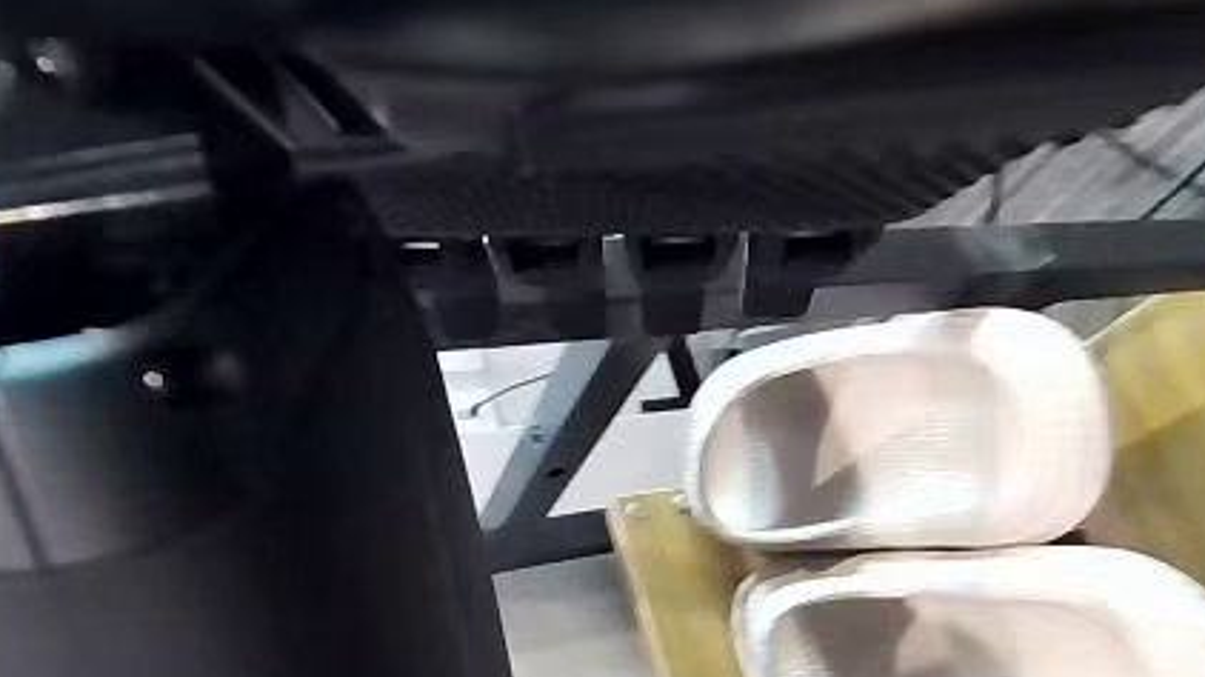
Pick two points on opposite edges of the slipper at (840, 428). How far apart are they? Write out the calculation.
Actual span ≈ 16.3 cm
Edges: (689, 428), (1109, 428)
Span in pixels = 1109 − 689 = 420 px
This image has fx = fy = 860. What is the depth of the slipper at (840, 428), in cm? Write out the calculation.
Distance from the camera = focal length × actual span ÷ span in pixels = 860 × 16.3 ÷ 420 = 33.4 cm
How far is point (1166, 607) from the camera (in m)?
0.256
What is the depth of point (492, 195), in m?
0.063
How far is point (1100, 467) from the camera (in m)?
0.271
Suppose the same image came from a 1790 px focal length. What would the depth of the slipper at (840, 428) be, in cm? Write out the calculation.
Distance from the camera = focal length × actual span ÷ span in pixels = 1790 × 16.3 ÷ 420 = 69.5 cm
